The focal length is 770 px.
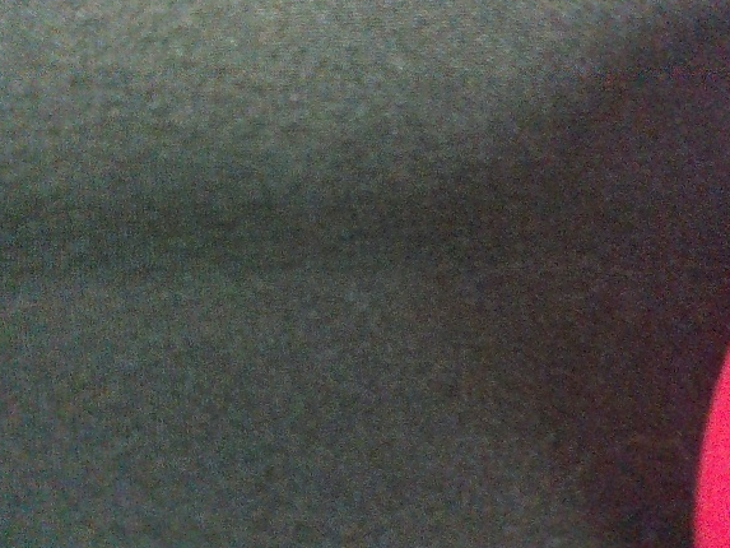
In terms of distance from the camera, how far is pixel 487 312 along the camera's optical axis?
8.5 cm

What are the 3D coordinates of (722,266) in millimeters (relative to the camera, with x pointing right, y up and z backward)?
(39, 1, -84)

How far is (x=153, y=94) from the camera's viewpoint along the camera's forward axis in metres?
0.09

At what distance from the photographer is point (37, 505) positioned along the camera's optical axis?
0.284 ft

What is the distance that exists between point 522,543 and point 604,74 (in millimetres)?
52

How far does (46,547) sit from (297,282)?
0.132 feet

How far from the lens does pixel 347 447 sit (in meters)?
0.09

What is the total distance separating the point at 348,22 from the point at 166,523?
0.192 ft

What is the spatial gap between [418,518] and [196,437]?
2.6 centimetres

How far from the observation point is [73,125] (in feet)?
0.28

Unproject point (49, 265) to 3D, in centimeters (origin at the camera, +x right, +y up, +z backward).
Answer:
(-3.5, 0.1, -8.6)

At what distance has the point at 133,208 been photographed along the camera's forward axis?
0.09 metres

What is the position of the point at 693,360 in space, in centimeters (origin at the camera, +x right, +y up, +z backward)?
(3.6, -0.9, -8.5)

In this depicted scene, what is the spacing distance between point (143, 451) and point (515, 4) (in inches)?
2.51

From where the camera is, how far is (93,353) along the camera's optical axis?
0.09 m

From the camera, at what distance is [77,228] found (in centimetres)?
8.6

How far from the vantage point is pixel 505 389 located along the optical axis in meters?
0.09
